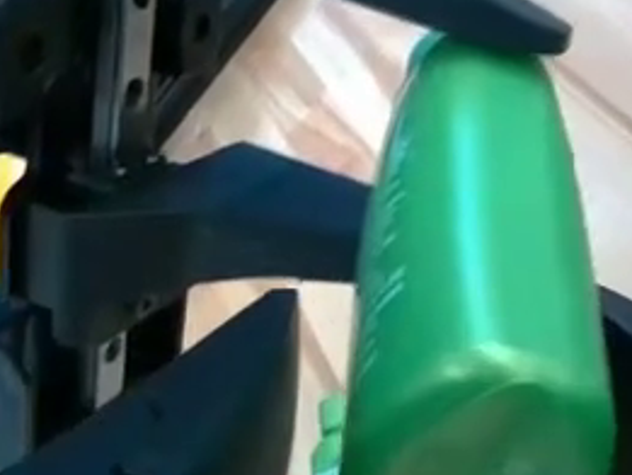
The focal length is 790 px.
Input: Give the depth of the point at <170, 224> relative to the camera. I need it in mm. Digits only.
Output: 145
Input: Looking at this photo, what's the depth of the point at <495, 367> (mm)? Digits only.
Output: 76
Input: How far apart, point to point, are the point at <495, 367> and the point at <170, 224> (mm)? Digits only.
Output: 83
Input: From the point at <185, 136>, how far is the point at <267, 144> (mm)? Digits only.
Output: 103
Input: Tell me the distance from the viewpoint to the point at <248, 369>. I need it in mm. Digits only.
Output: 83
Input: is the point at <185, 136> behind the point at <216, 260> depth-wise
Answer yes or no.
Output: Yes.
